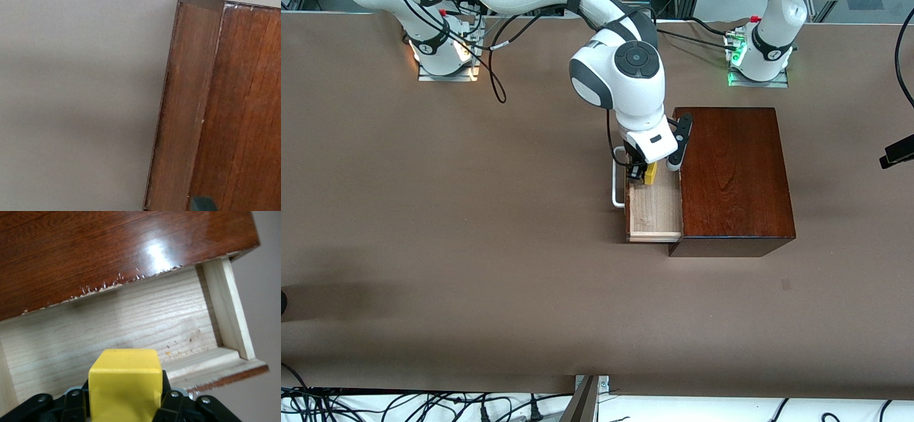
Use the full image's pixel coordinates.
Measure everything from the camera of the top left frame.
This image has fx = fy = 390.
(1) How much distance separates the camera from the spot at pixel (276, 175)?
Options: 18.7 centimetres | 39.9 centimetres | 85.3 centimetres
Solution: 39.9 centimetres
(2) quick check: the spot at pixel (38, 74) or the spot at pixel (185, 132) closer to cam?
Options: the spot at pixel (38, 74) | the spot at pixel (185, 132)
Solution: the spot at pixel (185, 132)
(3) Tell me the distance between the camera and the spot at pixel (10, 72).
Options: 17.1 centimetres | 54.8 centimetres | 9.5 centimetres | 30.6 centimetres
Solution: 54.8 centimetres
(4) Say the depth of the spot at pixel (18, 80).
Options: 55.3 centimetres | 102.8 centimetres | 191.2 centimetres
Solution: 55.3 centimetres
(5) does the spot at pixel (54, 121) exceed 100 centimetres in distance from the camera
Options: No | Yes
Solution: No
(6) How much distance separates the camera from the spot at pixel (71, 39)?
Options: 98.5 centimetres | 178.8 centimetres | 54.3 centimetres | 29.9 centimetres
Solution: 54.3 centimetres
